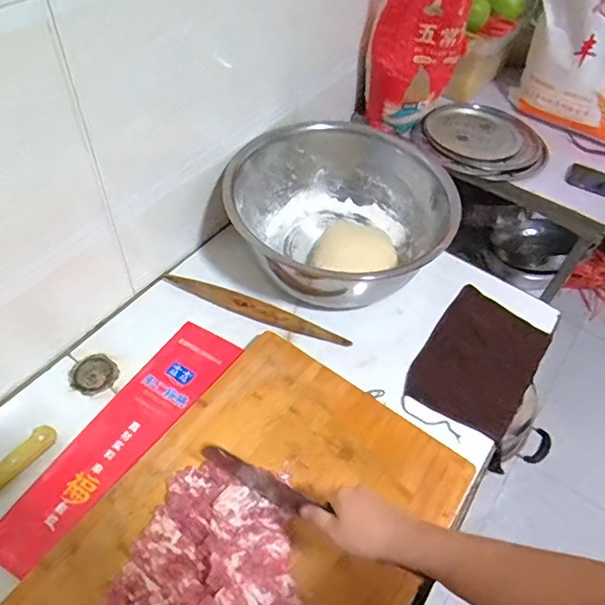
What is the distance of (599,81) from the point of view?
1153mm

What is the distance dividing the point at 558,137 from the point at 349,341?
29.68 inches

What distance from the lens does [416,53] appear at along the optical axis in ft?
3.537

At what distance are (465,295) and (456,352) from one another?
0.117m

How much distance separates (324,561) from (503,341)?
490 millimetres

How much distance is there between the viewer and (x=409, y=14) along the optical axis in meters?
1.009

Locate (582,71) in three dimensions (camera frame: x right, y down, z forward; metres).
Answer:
(0.626, -0.516, 1.152)

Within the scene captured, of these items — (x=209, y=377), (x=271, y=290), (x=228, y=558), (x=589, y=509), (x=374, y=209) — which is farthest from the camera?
(x=589, y=509)

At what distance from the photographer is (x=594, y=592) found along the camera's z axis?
381 mm

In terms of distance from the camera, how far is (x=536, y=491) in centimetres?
141.9

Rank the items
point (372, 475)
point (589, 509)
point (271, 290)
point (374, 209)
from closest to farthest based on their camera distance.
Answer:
1. point (372, 475)
2. point (271, 290)
3. point (374, 209)
4. point (589, 509)

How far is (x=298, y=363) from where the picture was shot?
0.790m

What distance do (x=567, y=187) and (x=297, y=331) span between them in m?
0.669

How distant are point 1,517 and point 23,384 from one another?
0.646ft

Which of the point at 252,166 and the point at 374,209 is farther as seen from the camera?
the point at 374,209

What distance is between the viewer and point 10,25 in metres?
0.642

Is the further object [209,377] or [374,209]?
[374,209]

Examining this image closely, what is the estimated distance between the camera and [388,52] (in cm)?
107.3

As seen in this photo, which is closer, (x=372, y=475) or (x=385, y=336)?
(x=372, y=475)

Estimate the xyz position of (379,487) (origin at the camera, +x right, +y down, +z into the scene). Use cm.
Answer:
(10.2, 24.6, 68.5)

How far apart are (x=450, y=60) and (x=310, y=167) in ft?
1.252

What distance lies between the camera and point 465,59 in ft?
3.918

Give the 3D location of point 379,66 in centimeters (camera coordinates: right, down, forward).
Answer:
(16.5, -50.7, 110.4)
